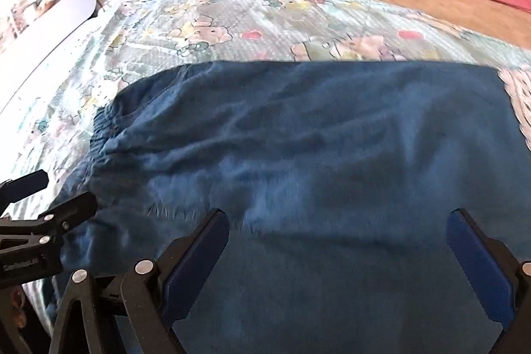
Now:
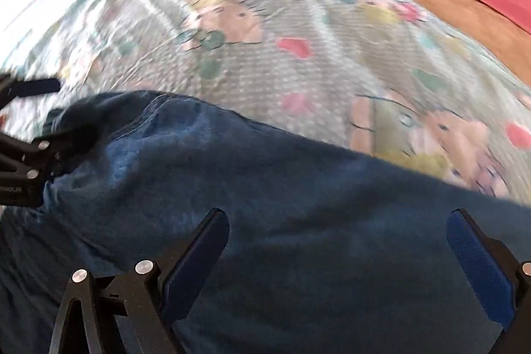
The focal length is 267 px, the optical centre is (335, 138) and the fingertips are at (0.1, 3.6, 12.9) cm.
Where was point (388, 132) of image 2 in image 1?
[317, 53]
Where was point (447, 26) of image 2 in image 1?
out of view
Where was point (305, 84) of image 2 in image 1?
[263, 48]
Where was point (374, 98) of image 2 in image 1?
[305, 42]
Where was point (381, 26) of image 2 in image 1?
[300, 11]
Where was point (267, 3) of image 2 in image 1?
[226, 21]
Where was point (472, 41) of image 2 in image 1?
out of view
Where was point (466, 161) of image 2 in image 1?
[371, 52]
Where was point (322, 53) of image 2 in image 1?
[268, 33]
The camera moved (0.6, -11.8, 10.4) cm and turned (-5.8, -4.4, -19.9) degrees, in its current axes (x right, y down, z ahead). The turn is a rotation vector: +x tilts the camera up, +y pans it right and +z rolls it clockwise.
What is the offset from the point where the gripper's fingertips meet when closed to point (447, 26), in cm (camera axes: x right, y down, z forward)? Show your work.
Match in image 1: out of view, so can't triangulate
Depth by eye ≈ 24.8 cm
Right of the camera ≈ 12.0 cm
Down from the camera ≈ -12.0 cm
Offset = (right, down, depth) − fingertips = (12.0, -12.0, 24.8) − (0.1, 3.6, 12.9) = (11.9, -15.6, 11.9) cm
Between the fingers? no
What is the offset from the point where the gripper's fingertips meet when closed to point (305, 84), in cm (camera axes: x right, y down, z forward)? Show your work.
Match in image 1: (263, 48)
Lens distortion: too large to triangulate
Depth by eye ≈ 18.5 cm
Right of the camera ≈ -2.1 cm
Down from the camera ≈ -3.9 cm
Offset = (right, down, depth) − fingertips = (-2.1, -3.9, 18.5) − (0.1, 3.6, 12.9) = (-2.2, -7.5, 5.6) cm
Between the fingers? no
